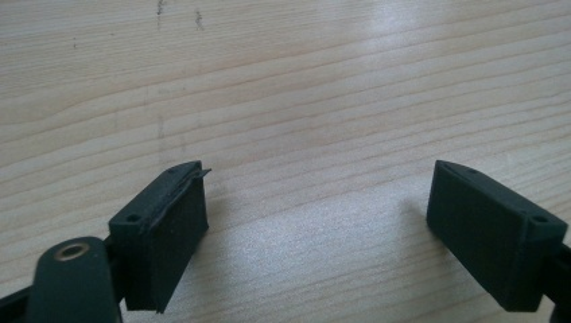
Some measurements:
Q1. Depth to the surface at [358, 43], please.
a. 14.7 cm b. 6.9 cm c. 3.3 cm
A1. a.

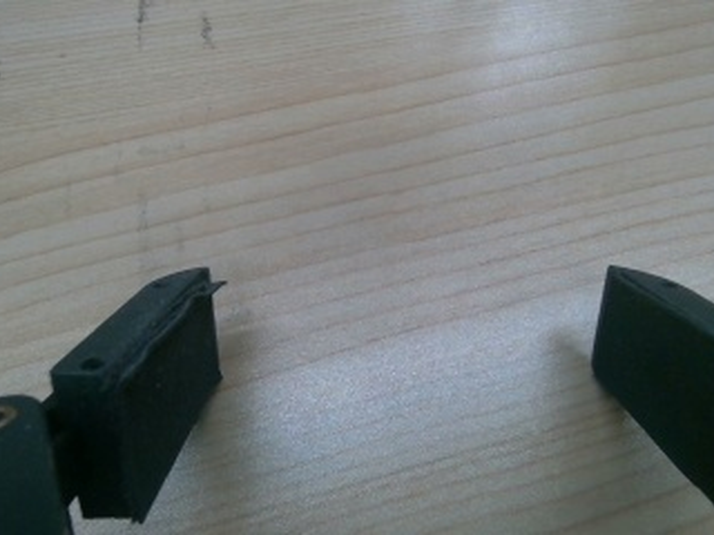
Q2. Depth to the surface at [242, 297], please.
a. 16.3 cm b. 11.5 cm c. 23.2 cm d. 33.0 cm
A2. b.

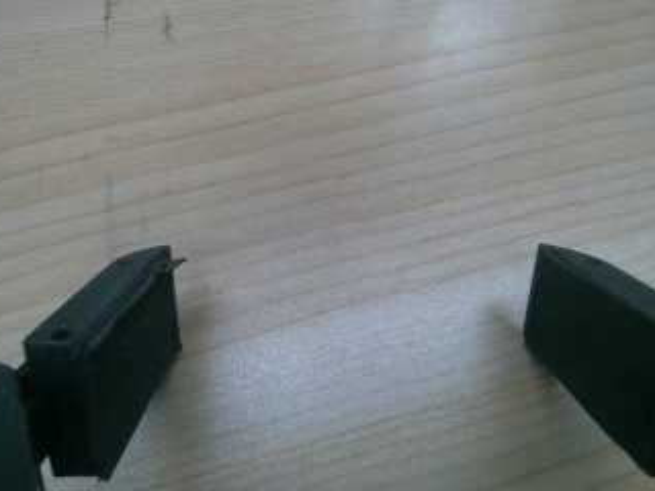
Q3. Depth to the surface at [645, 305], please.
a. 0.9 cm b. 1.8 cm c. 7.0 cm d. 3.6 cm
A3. c.

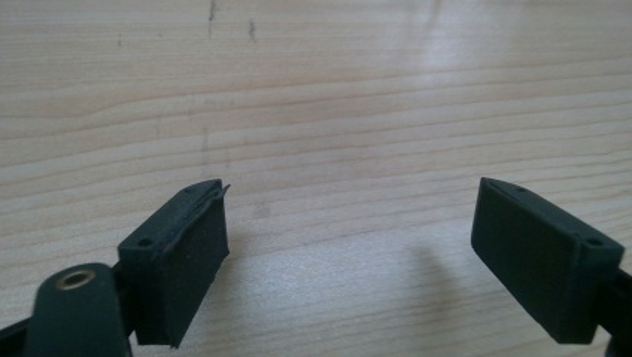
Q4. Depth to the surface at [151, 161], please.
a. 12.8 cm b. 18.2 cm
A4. a.

